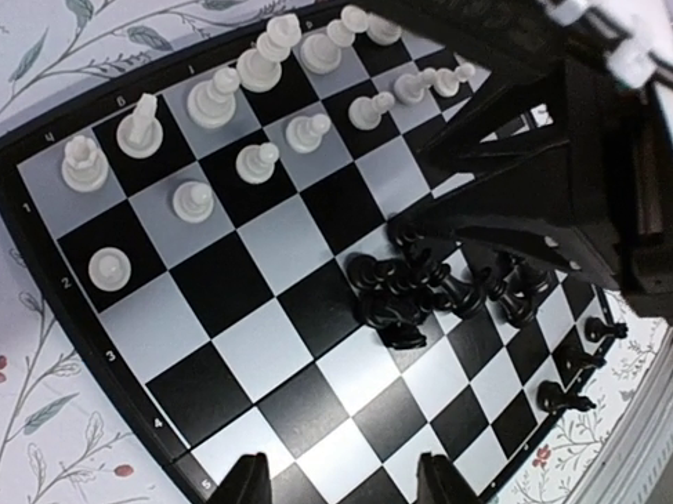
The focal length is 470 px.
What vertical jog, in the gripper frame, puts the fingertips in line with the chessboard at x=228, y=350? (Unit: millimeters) 29 mm down
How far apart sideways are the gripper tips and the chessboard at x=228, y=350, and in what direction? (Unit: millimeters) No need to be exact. 45 mm to the left
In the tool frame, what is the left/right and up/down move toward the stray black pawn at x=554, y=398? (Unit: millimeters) 125 mm to the right / 107 mm down
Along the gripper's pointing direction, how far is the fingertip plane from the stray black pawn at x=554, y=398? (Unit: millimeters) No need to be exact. 122 mm
